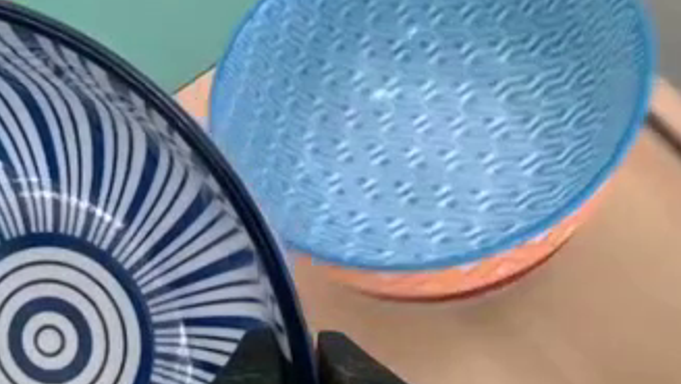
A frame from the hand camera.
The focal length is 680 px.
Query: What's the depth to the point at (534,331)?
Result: The camera is 27.9 centimeters from the point at (534,331).
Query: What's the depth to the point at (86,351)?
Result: The camera is 12.8 centimeters from the point at (86,351).
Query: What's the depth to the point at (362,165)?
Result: The camera is 20.1 centimeters from the point at (362,165).
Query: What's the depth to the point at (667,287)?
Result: The camera is 28.0 centimeters from the point at (667,287).
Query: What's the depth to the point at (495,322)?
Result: The camera is 28.2 centimeters from the point at (495,322).
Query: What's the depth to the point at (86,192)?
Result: The camera is 12.5 centimeters from the point at (86,192).
